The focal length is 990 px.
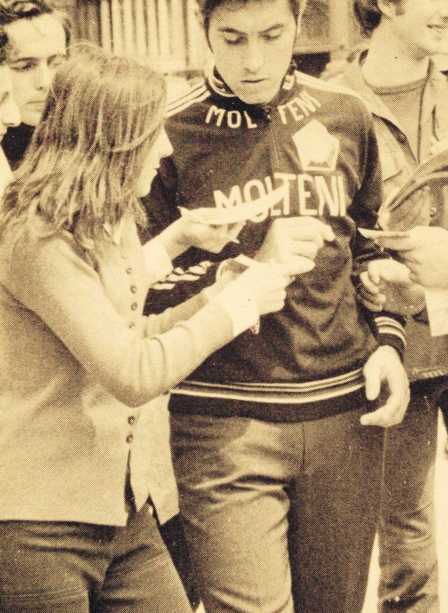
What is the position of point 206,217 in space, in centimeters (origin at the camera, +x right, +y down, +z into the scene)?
(-3, -17, 186)

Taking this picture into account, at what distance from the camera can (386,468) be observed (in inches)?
84.9

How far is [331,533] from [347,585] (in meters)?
0.11

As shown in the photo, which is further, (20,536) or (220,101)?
(220,101)

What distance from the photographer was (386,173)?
6.93ft

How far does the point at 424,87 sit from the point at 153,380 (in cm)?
104

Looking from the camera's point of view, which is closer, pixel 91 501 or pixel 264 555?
pixel 91 501

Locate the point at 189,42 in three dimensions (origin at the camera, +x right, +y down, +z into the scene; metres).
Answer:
(-0.08, -0.64, 2.41)

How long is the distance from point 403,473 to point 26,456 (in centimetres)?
94

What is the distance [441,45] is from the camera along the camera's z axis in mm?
2137

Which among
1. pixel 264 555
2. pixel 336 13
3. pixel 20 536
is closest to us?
pixel 20 536

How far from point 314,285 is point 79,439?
0.57 metres

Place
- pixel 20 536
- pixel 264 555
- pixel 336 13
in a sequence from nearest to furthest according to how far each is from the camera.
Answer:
pixel 20 536 → pixel 264 555 → pixel 336 13

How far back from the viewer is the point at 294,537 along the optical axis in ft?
6.19

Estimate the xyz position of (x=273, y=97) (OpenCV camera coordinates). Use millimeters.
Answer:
(94, -396, 1873)

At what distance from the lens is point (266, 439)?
1.83 m

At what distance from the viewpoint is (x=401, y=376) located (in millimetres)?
1941

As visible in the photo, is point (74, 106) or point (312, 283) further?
point (312, 283)

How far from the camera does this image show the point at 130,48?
2497 millimetres

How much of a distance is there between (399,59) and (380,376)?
71 cm

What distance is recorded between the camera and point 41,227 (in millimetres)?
1456

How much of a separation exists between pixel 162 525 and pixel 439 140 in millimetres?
1018

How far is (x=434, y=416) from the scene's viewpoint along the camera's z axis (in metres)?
2.17
